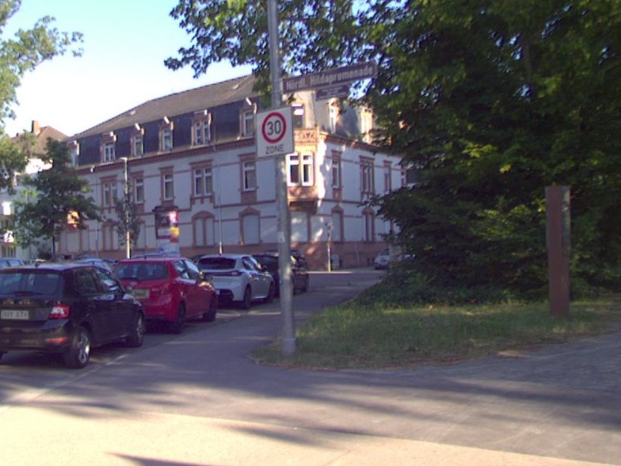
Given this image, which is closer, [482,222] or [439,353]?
[439,353]

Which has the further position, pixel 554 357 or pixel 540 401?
pixel 554 357

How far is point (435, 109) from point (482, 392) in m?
10.6

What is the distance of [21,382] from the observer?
909 cm

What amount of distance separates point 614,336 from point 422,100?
7.68 meters

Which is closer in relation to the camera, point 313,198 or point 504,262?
point 504,262

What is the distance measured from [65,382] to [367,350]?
365 centimetres

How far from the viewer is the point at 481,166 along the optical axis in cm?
1609

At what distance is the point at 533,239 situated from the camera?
51.1 feet

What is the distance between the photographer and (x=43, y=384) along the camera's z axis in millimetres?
9117

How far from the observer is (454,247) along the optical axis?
17794 mm

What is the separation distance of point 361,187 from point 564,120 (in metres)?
46.4

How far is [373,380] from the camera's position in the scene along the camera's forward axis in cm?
807

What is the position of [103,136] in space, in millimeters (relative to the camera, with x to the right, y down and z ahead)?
(-18048, -8247, 67575)

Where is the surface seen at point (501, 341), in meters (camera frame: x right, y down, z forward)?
(2.15, 1.24, 9.76)

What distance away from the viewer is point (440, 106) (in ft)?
56.7

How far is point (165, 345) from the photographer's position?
12.0 metres

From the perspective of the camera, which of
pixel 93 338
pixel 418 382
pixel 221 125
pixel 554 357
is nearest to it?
pixel 418 382

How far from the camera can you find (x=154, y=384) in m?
8.39

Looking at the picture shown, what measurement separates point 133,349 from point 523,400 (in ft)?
21.6

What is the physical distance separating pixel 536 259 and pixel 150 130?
5149 centimetres

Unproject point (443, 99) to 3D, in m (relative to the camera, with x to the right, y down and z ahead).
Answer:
(2.70, -2.74, 17.89)

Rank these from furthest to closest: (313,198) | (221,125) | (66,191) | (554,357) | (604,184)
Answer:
(221,125) → (313,198) → (66,191) → (604,184) → (554,357)
